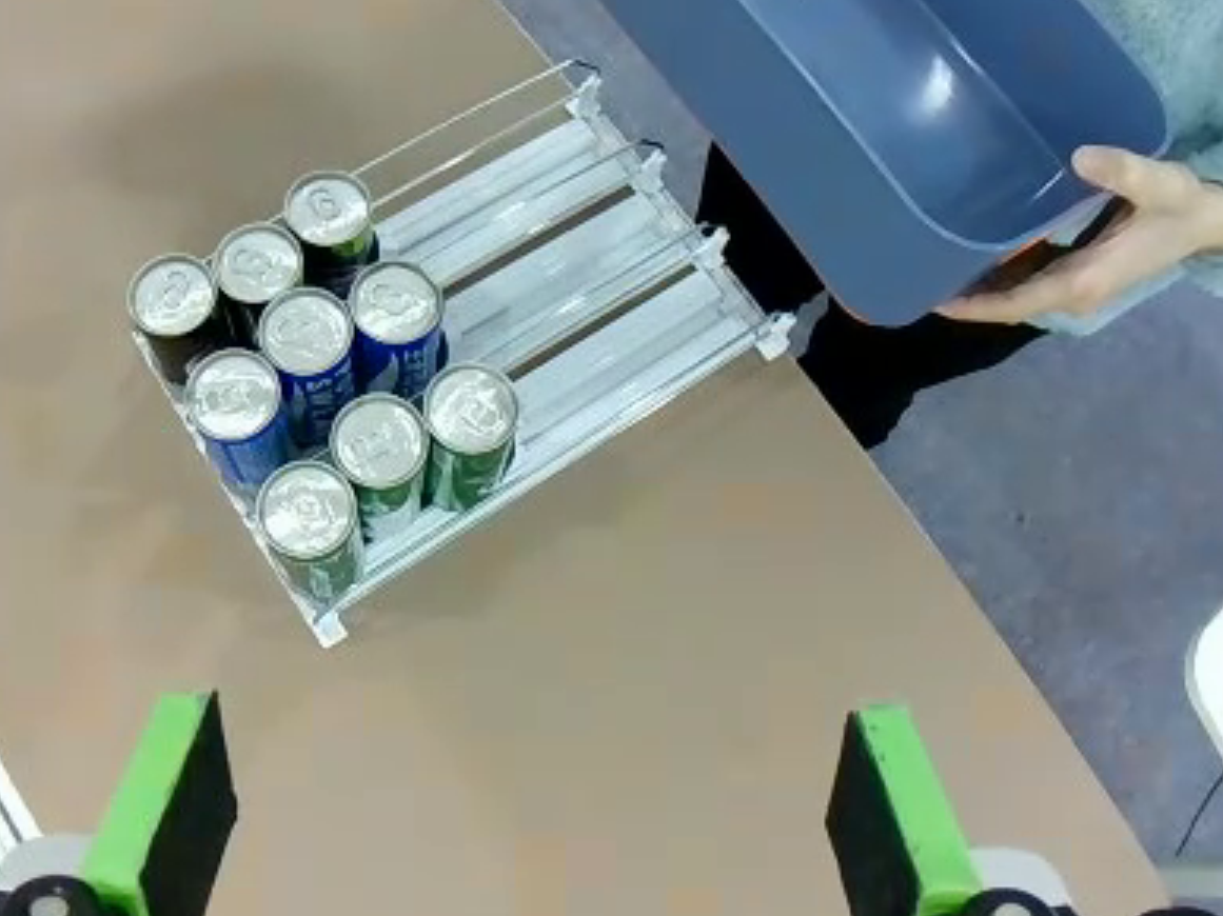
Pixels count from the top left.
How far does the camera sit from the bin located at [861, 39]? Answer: 24.1 inches
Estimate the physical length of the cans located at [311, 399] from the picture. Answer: 2.8 inches
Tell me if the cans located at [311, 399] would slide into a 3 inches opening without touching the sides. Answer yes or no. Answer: Yes
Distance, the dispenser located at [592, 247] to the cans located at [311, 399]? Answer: 10.5 inches
